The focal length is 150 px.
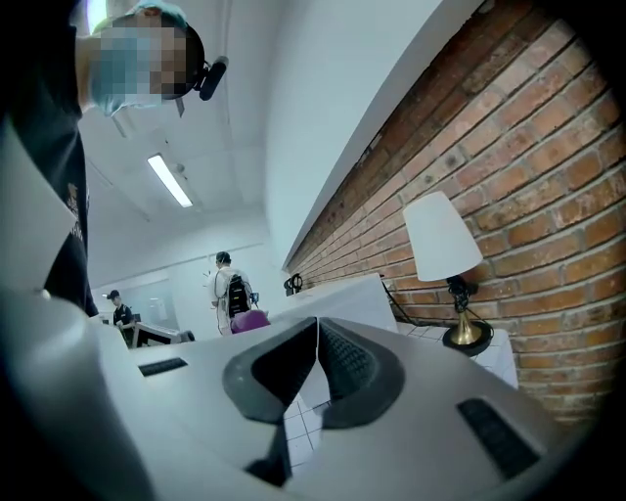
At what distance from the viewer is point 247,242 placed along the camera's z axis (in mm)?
3020

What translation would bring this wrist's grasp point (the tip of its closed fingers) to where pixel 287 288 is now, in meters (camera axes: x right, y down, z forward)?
(-0.468, 0.642, 2.233)

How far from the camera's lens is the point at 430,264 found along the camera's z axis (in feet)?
0.877

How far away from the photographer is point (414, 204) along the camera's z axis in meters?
0.290

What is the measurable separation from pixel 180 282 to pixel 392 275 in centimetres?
354.9

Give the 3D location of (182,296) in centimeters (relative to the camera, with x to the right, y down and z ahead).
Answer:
(-263.7, 101.3, 224.2)

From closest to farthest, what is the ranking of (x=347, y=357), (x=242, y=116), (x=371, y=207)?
1. (x=347, y=357)
2. (x=371, y=207)
3. (x=242, y=116)

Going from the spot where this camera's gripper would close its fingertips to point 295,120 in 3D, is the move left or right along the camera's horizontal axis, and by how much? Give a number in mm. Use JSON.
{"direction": "left", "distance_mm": 118}

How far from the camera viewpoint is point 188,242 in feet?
8.480

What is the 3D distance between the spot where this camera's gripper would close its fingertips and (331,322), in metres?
0.020

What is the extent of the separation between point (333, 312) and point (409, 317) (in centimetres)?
42.6

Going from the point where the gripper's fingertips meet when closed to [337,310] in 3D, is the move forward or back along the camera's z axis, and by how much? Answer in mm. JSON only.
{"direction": "forward", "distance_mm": 215}

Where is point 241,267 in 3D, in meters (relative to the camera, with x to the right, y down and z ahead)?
(-1.540, 0.451, 2.827)

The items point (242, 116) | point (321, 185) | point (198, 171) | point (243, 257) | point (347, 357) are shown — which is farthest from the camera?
point (243, 257)

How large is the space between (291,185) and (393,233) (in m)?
0.850

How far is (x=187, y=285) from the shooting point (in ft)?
7.678

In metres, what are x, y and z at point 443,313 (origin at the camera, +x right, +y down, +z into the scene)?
(0.426, 0.227, 0.378)

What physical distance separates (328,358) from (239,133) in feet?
7.718

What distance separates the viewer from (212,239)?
2784mm

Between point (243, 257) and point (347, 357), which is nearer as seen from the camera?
point (347, 357)

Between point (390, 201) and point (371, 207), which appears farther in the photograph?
point (371, 207)

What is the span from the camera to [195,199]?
2287 millimetres

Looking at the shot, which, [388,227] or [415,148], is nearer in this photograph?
[415,148]

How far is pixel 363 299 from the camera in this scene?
347mm

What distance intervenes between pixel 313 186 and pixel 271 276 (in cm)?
258.5

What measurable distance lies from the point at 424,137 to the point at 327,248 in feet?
2.925

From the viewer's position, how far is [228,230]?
2.952 metres
